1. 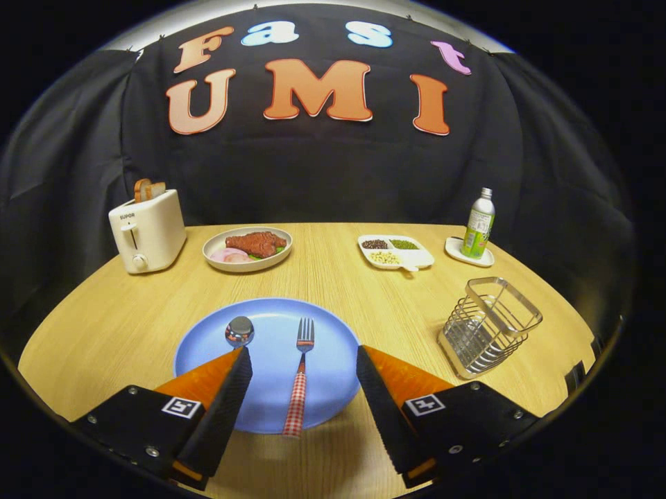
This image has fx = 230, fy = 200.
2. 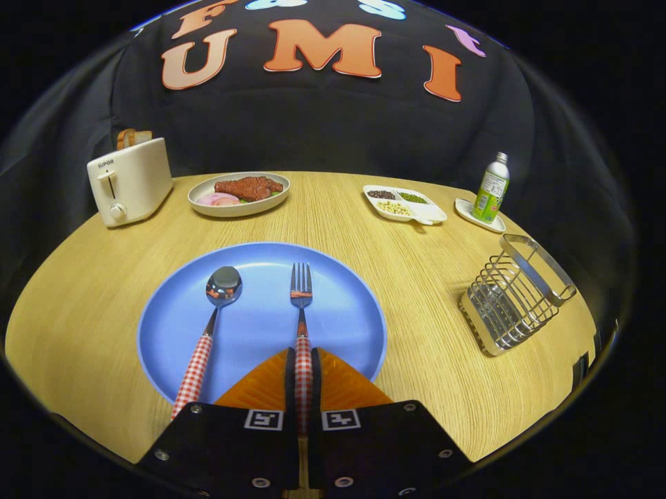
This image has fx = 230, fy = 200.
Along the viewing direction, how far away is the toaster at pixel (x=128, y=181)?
~25.0 centimetres

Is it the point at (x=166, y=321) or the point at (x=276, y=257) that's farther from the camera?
the point at (x=276, y=257)

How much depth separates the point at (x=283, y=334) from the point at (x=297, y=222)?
~17.8 centimetres

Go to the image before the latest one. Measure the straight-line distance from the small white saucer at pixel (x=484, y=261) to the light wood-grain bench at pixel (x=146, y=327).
~69.1 centimetres

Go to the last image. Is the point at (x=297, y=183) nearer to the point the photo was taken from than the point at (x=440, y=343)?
nope

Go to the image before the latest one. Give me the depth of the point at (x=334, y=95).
~58.2 centimetres

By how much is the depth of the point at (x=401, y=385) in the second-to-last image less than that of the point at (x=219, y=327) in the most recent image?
7.9 centimetres

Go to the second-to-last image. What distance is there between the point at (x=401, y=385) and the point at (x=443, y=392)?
~2.5 centimetres

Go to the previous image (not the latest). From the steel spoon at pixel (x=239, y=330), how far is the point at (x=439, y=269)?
~40.4 centimetres

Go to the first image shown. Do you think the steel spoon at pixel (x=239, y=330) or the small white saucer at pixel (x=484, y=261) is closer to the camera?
the steel spoon

